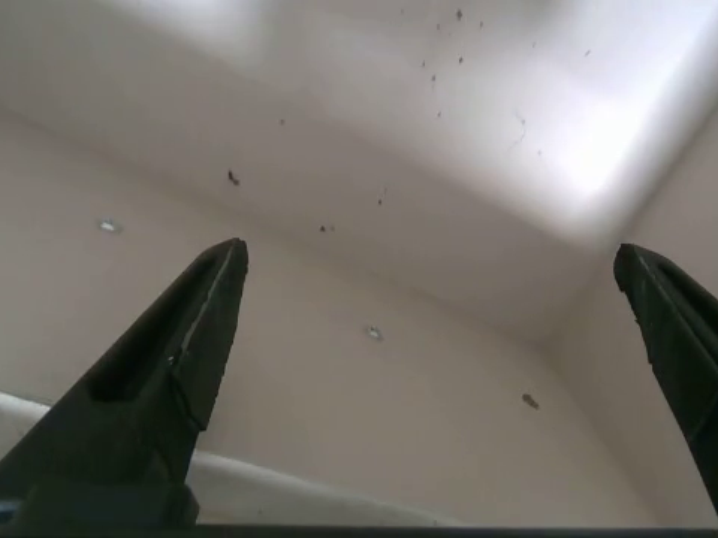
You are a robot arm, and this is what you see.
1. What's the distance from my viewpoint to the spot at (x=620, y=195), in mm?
623 millimetres
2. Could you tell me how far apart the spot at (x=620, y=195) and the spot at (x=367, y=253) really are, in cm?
34.4 centimetres
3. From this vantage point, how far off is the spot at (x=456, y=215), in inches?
24.8 inches
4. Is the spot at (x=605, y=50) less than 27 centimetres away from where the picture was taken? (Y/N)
N
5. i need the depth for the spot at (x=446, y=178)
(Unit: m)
0.607 metres
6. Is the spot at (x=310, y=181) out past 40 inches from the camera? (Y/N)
N
